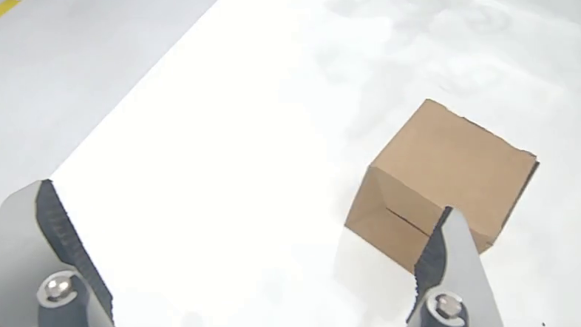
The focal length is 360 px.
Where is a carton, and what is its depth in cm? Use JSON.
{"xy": [446, 180], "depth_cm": 21.0}
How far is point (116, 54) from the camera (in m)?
1.378
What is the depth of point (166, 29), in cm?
145.0
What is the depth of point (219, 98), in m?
0.361
